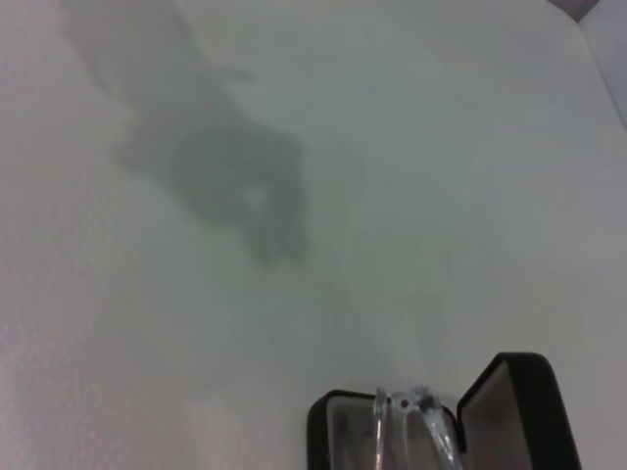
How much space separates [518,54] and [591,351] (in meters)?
0.315

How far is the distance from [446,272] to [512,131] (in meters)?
0.196

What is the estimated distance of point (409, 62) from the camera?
0.492 metres

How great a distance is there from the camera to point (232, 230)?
1.026 feet

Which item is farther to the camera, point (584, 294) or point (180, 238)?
point (584, 294)

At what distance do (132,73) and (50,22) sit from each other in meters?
0.051

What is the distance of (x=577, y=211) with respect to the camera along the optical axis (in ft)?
1.633

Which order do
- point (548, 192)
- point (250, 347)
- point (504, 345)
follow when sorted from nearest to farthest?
point (250, 347)
point (504, 345)
point (548, 192)

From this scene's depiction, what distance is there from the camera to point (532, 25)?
0.636 m

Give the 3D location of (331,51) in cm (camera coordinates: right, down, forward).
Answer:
(0.9, -13.9, 44.5)

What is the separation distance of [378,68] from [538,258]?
0.188 meters

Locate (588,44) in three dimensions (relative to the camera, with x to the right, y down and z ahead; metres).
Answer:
(0.289, -0.207, 0.645)

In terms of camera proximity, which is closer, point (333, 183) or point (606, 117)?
point (333, 183)

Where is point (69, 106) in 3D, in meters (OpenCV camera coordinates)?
(-0.130, -0.067, 0.309)

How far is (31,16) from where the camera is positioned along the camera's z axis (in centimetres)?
32.7

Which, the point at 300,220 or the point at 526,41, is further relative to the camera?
the point at 526,41

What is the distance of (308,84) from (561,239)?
9.08 inches

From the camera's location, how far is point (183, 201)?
1.006 ft

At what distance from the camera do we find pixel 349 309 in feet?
1.071

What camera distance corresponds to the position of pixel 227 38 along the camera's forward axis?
393 mm

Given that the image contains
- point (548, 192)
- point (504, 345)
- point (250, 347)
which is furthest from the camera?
point (548, 192)

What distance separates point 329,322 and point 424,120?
211mm

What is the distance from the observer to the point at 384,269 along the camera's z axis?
35.6cm
